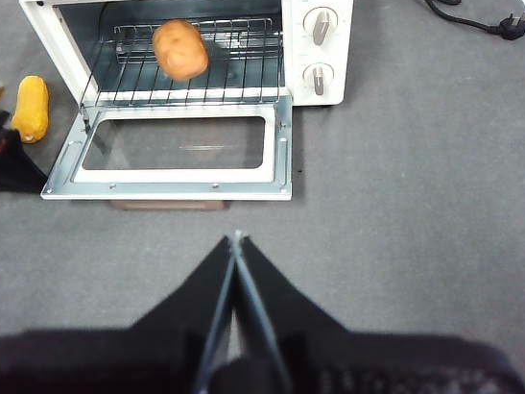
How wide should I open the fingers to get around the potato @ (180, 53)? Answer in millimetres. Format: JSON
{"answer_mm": 58}
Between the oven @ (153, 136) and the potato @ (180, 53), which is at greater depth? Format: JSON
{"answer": "oven"}
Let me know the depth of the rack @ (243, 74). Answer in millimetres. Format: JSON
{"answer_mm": 614}
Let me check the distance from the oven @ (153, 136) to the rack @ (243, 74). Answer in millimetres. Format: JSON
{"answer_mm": 155}
